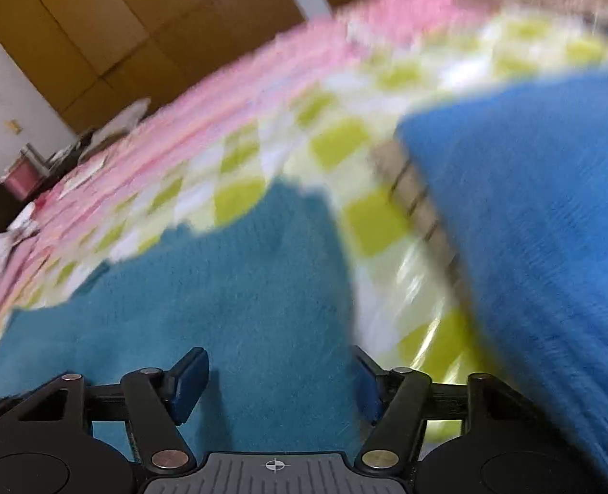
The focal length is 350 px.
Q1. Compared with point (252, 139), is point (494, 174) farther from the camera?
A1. No.

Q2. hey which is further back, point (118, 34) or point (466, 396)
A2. Point (118, 34).

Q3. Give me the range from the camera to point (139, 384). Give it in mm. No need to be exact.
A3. About 79 millimeters.

